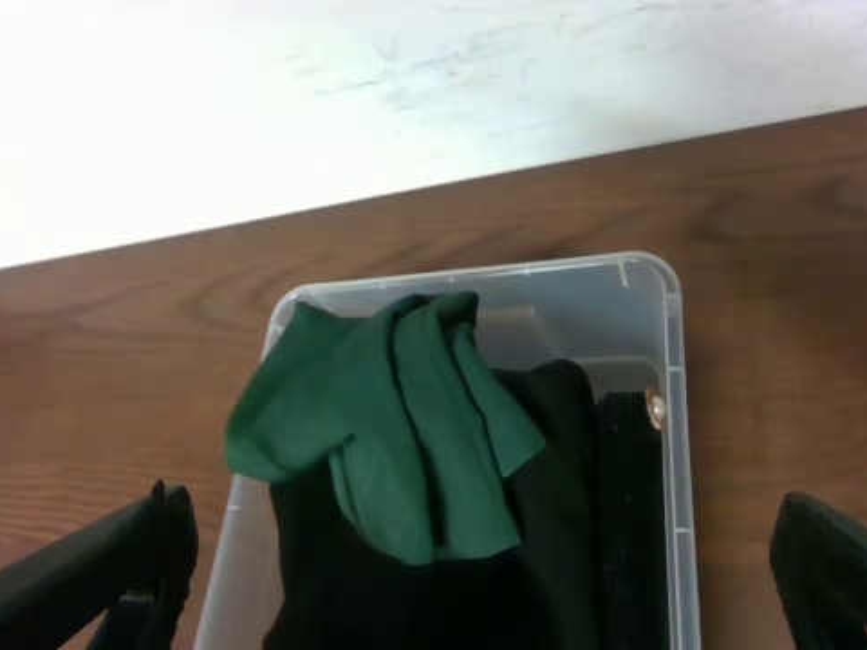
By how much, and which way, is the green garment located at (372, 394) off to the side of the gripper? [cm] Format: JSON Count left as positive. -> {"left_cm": 6.2}
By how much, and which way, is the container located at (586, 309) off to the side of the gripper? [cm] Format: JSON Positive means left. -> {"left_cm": -6.9}
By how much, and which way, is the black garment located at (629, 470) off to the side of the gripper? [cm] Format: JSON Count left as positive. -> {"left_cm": -7.7}
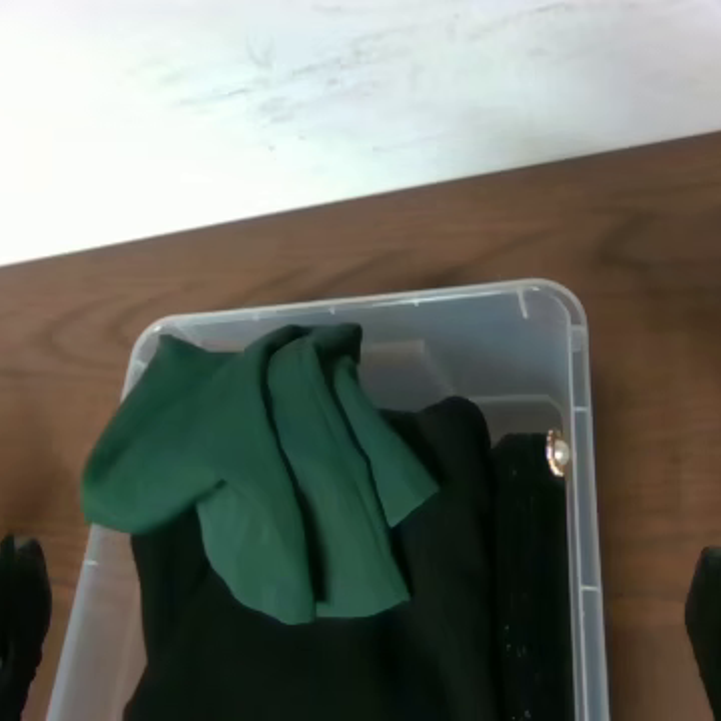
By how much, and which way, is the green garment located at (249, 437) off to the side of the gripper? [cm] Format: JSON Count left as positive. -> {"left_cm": 6.0}
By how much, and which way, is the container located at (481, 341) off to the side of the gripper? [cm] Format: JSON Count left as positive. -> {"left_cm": -7.0}
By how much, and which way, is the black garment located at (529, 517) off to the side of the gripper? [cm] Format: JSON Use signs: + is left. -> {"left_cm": -7.7}
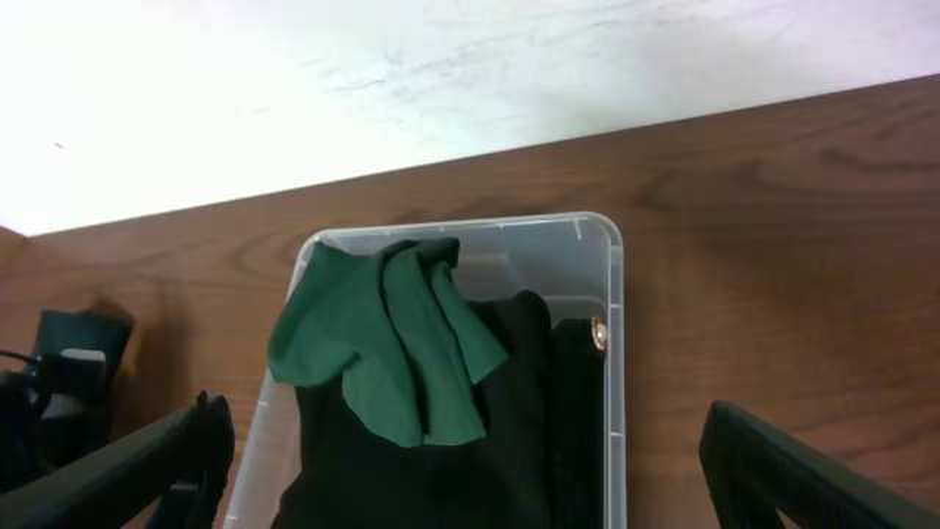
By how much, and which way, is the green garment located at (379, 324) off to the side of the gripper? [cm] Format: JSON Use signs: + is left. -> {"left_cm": 6.1}
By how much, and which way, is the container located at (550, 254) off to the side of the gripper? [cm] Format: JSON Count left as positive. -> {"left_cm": -6.7}
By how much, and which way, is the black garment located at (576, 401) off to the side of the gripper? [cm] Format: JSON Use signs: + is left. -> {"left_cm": -7.2}
